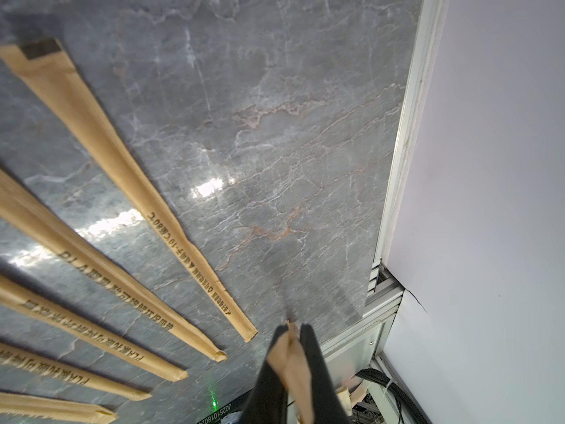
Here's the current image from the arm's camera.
How much farther off is the spot at pixel (152, 381) than the spot at pixel (326, 30)?
~106 mm

Can you tell me which is farther away, the spot at pixel (346, 382) or the spot at pixel (37, 161)?
The spot at pixel (346, 382)

Quick one: depth of the spot at pixel (439, 22)?
~173 mm

Please report the distance between the lens and the spot at pixel (179, 30).
~86 mm

Checking: how far is the spot at pixel (203, 383) from my camera right now?
~255 mm

distance from the spot at pixel (346, 382) to the spot at pixel (439, 22)?
~634 mm

